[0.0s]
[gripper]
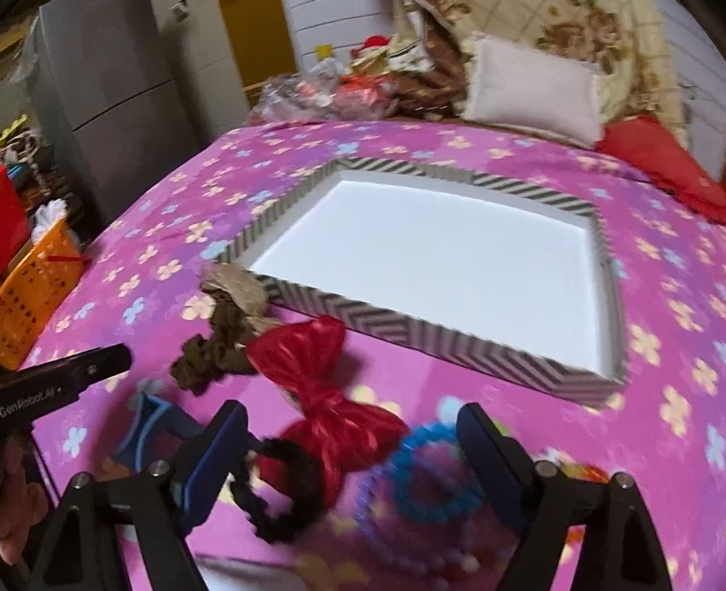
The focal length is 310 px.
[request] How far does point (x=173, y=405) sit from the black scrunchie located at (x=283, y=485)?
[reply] 7.2 cm
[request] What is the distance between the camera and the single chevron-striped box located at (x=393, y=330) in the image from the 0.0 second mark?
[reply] 19.6 cm
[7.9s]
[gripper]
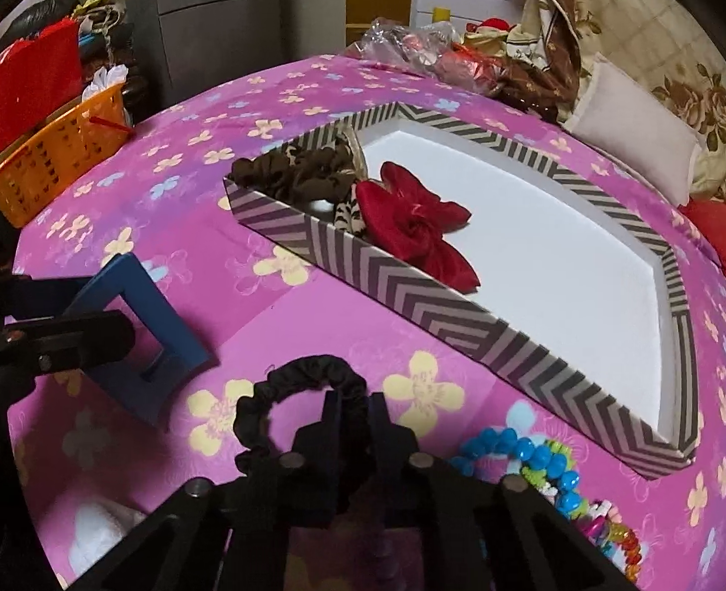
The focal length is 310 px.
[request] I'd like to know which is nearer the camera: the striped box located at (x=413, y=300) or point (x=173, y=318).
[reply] Point (x=173, y=318)
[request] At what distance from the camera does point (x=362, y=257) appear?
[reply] 14.1 cm
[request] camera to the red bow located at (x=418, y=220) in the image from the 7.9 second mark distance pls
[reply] 16.5 cm
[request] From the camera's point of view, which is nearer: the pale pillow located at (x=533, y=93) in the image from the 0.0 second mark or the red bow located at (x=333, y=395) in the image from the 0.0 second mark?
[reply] The red bow
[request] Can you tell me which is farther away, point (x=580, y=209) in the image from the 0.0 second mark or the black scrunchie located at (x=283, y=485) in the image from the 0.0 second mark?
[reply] Point (x=580, y=209) in the image from the 0.0 second mark
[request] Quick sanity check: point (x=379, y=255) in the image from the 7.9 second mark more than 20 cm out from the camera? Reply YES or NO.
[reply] NO
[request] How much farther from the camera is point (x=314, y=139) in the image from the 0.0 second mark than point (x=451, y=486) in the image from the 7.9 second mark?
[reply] 54.4 cm
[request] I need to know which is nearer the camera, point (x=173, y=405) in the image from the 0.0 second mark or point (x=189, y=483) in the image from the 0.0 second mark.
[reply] Point (x=189, y=483) in the image from the 0.0 second mark
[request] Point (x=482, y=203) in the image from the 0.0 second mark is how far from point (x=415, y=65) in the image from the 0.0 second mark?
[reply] 71.2 cm
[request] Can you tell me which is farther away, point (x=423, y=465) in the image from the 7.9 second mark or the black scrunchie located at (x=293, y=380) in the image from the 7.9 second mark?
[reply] The black scrunchie located at (x=293, y=380) in the image from the 7.9 second mark
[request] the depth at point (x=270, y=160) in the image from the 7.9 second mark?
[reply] 17.5 cm
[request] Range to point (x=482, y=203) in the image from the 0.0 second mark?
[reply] 32.0 cm
